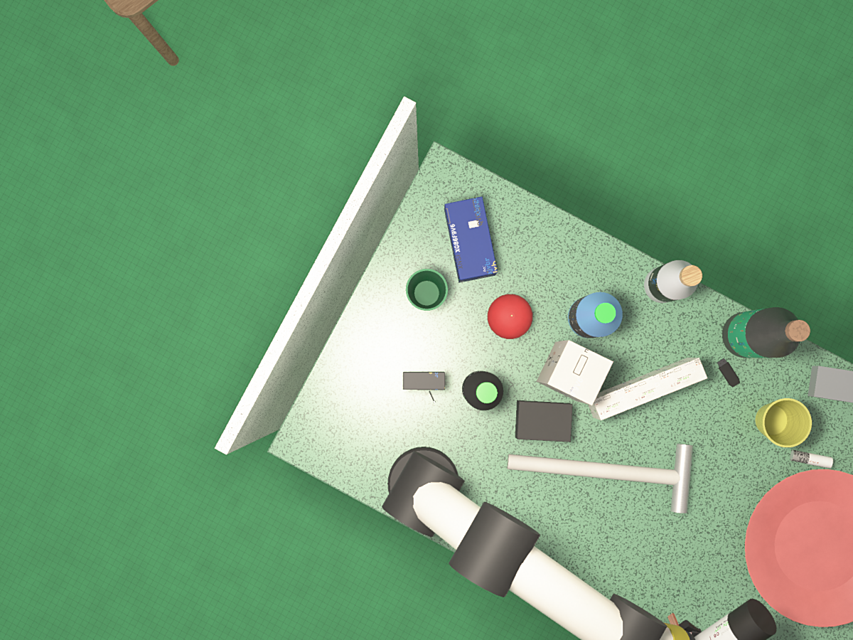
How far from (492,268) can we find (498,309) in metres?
0.067

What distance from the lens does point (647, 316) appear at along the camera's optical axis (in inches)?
81.34

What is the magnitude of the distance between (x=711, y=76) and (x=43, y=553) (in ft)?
6.435

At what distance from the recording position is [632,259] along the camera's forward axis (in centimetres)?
206.9

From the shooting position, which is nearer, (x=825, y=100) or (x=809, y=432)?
(x=809, y=432)

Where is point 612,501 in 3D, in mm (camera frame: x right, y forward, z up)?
(304, 2057, -297)

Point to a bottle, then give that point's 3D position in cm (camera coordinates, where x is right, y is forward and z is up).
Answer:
(764, 333), at (49.8, 185.1, -1.9)

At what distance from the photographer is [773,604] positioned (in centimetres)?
202.8

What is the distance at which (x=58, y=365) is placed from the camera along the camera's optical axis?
2996 millimetres

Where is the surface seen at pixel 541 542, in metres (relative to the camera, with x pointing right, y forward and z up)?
(0.188, 2.055, -0.363)

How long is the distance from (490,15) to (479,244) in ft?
3.930

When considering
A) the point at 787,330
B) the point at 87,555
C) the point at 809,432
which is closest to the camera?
the point at 787,330

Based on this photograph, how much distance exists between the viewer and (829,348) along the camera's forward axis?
9.832 ft

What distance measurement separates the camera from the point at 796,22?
3021 mm

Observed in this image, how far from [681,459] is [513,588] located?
1.530ft

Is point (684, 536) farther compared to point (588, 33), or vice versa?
point (588, 33)

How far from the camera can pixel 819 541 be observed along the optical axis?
205.0 cm

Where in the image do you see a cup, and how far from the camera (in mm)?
(426,289), 2063 mm

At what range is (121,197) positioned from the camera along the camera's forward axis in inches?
118.45
